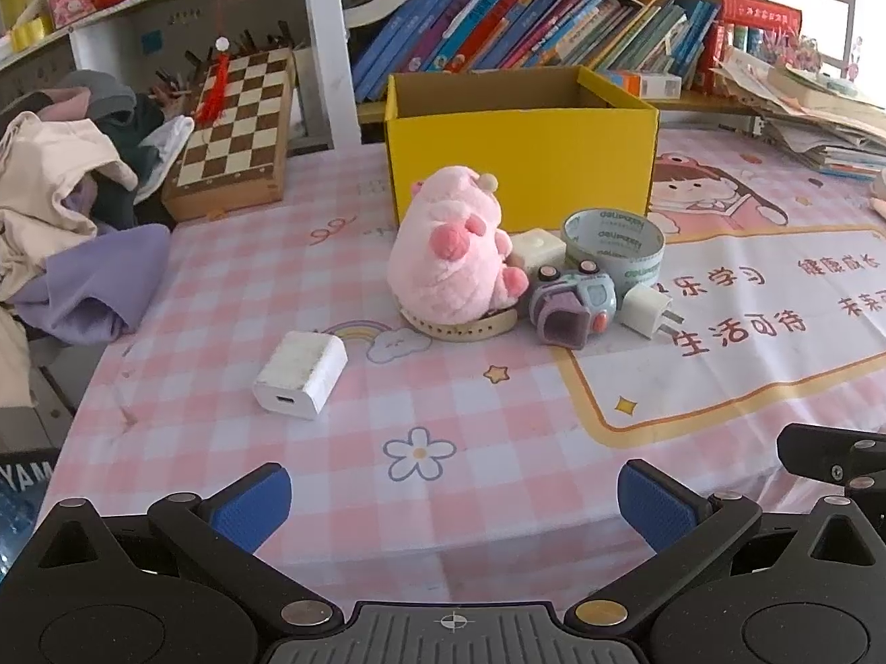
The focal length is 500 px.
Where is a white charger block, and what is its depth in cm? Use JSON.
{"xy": [301, 375], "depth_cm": 28.9}
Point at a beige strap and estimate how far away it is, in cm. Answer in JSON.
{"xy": [465, 326], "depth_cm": 32.9}
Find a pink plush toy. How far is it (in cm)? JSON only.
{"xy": [448, 247], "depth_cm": 27.4}
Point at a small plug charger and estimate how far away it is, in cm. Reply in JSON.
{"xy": [647, 309], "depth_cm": 32.4}
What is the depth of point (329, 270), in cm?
42.1
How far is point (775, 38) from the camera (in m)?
0.669
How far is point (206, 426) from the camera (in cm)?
29.6
